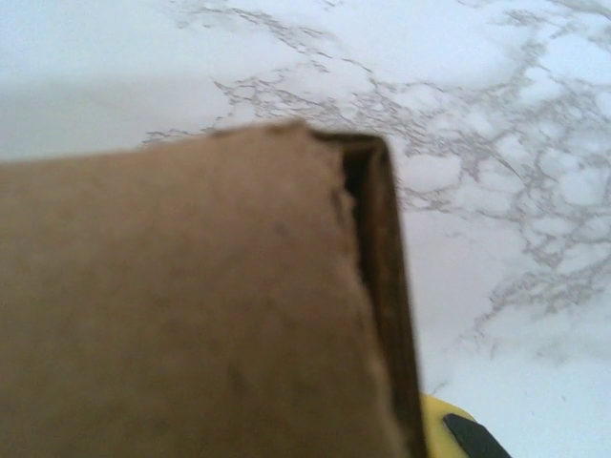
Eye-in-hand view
What depth would a depth sensor at the camera report for point (576, 223)? A rough figure will do. -> 21 centimeters
What depth would a depth sensor at the camera report for point (425, 86)? A rough figure will do. -> 23 centimeters
What depth would a depth sensor at the camera report for point (166, 134)? A rough figure will do. -> 20 centimeters
What depth would a depth sensor at the camera report for point (154, 143)? A rough figure will do. -> 20 centimeters
What depth would a depth sensor at the camera report for point (149, 65)? A rough figure will do. -> 21 centimeters
What depth would a depth sensor at the camera report for point (610, 188)? A rough figure will do. -> 22 centimeters
Point (175, 23) is how far from the camera? A rough figure will do. -> 22 centimeters
